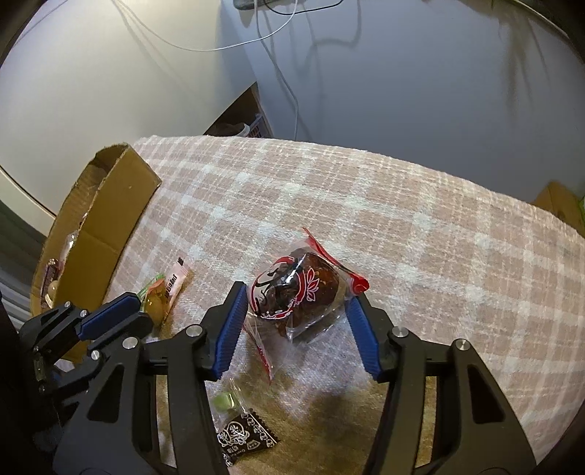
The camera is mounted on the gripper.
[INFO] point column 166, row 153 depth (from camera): 25.5 centimeters
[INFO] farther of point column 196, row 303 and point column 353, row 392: point column 196, row 303
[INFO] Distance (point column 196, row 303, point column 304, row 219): 9.8 centimeters
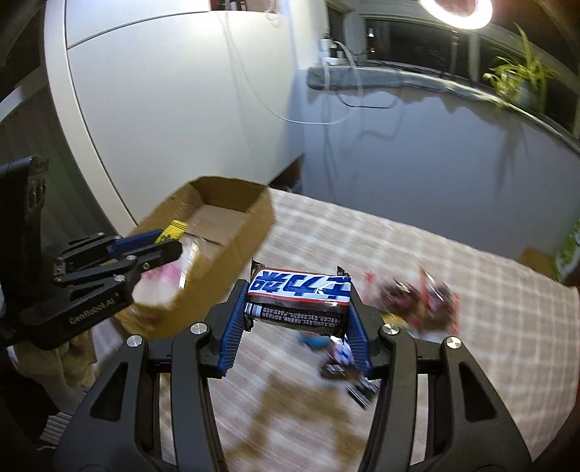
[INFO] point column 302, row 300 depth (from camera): 9.4 centimeters
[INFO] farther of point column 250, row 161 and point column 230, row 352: point column 250, row 161
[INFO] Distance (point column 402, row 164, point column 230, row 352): 72.3 centimeters
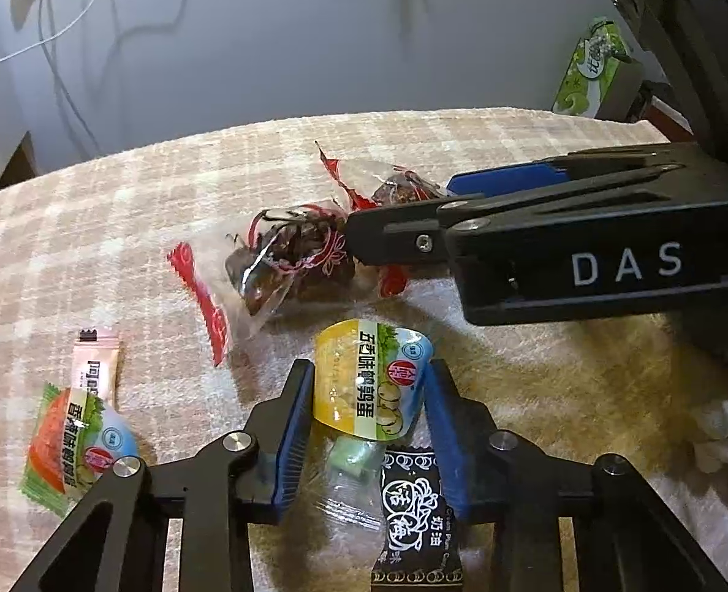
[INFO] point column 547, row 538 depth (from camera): 5.0 centimeters
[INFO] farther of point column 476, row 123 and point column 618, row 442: point column 476, row 123
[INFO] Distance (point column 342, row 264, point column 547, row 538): 10.5 centimeters
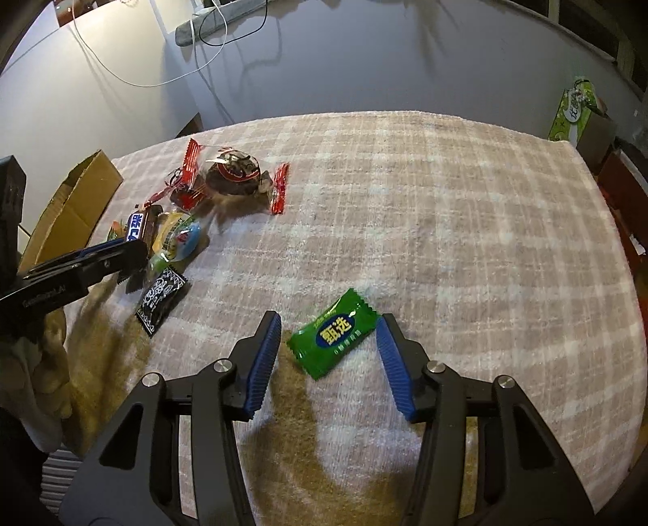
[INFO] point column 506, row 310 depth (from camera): 11.2 centimeters
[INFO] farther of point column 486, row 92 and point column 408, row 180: point column 486, row 92
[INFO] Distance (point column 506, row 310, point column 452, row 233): 6.0 centimeters
